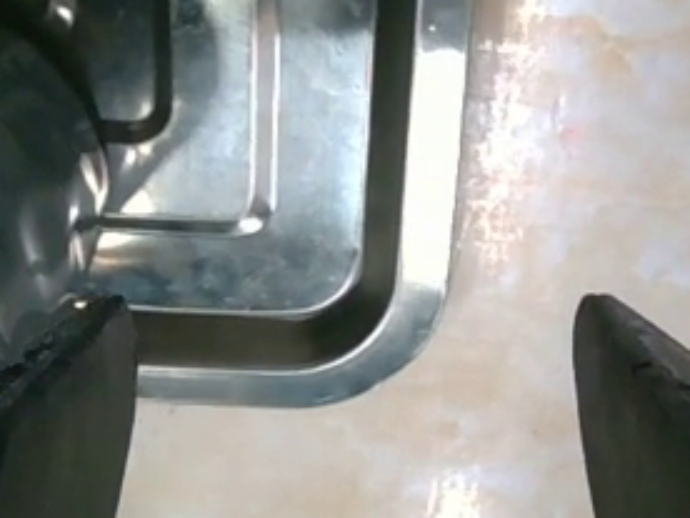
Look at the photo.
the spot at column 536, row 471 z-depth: 11.5 inches
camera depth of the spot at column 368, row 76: 9.5 inches
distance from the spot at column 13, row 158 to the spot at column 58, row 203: 0.6 inches
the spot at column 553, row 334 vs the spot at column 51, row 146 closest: The spot at column 51, row 146
